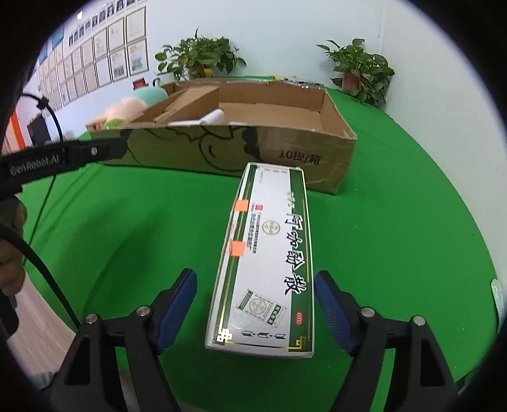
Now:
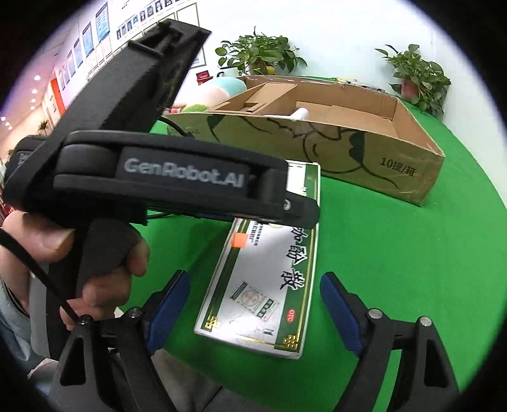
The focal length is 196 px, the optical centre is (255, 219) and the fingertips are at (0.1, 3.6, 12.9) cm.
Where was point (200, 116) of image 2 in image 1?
[115, 132]
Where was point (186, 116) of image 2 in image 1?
[104, 132]
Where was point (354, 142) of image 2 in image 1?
[246, 138]
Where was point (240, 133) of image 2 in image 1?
[148, 145]
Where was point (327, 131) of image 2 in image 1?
[219, 131]
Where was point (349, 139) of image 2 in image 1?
[242, 136]
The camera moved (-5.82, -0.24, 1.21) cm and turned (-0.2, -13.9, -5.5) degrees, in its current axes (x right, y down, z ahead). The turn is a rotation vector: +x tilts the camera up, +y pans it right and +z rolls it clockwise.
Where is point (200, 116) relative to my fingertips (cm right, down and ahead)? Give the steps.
Match in image 1: (115, 132)
Lens distortion: too large to triangulate
Depth by eye ≈ 23.4 cm
Right of the camera ≈ -7.6 cm
Down from the camera ≈ -14.1 cm
Offset = (right, down, depth) - fingertips = (-7.6, -14.1, 23.4) - (0.1, 3.6, 12.9) = (-7.7, -17.7, 10.5) cm
Would the fingertips close on that exact spot? no
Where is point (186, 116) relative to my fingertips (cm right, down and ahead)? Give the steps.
Match in image 1: (104, 132)
Lens distortion: too large to triangulate
Depth by eye ≈ 24.1 cm
Right of the camera ≈ -10.0 cm
Down from the camera ≈ -14.9 cm
Offset = (right, down, depth) - fingertips = (-10.0, -14.9, 24.1) - (0.1, 3.6, 12.9) = (-10.1, -18.5, 11.2) cm
Would the fingertips close on that exact spot? no
